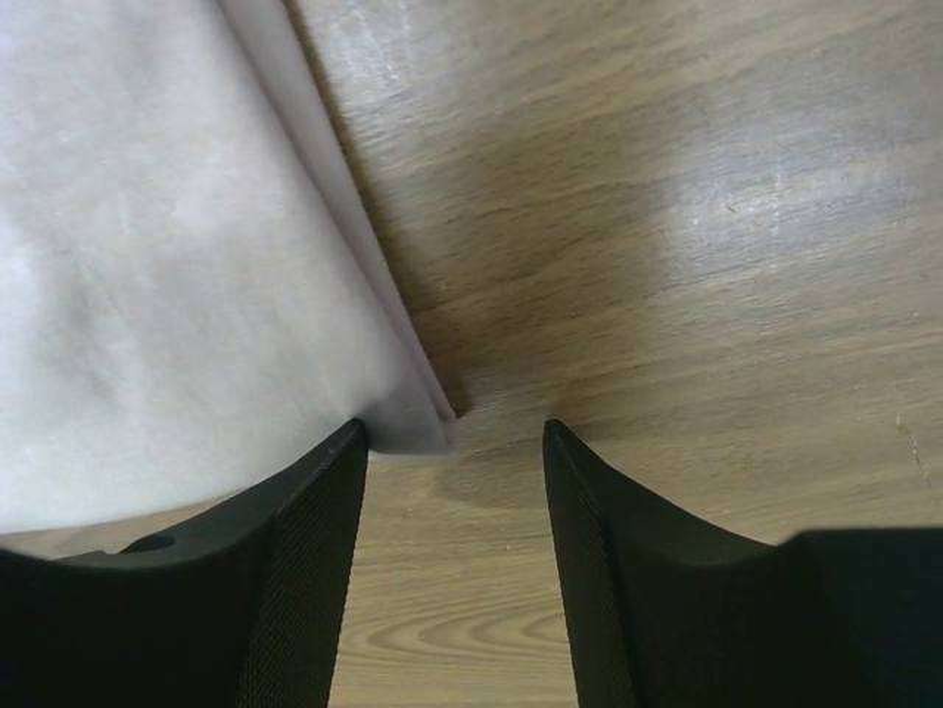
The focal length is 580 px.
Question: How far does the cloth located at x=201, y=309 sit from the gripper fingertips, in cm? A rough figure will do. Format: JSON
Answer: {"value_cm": 7}

